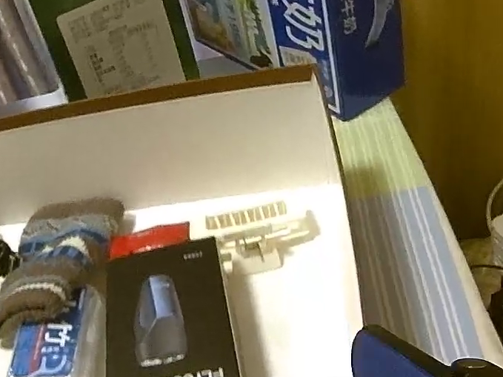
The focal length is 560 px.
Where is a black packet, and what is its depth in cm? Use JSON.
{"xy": [170, 337], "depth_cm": 32.6}
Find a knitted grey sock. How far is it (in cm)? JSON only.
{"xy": [63, 240], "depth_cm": 42.9}
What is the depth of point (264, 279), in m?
0.40
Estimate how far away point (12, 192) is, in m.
0.49
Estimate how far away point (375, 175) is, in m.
0.45
